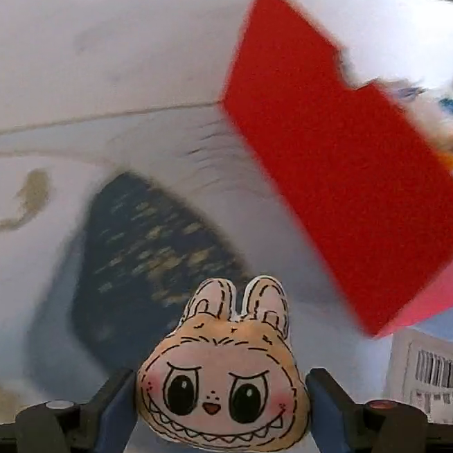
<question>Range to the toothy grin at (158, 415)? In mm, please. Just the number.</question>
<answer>133</answer>
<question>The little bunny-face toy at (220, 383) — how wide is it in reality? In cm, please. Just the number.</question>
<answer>4.2</answer>
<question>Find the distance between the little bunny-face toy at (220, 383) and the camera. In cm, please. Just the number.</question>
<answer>13.1</answer>
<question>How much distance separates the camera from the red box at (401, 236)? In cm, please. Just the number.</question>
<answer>24.1</answer>
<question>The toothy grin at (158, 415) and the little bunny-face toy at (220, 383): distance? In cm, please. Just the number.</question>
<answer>1.9</answer>
